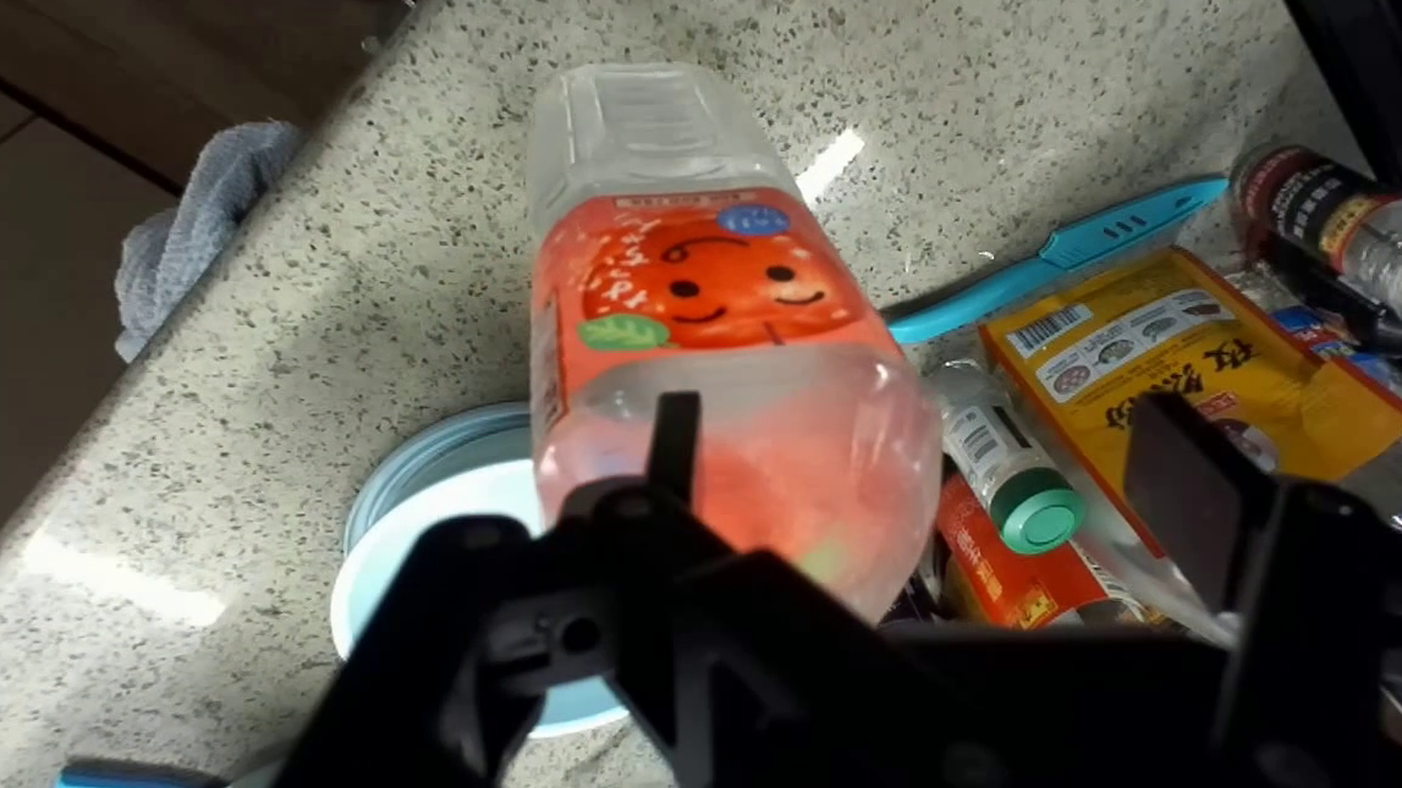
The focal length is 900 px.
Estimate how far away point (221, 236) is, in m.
0.443
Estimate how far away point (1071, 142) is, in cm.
44.4
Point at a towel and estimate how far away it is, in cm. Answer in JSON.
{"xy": [208, 214], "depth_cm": 44.4}
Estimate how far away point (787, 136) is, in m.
0.409
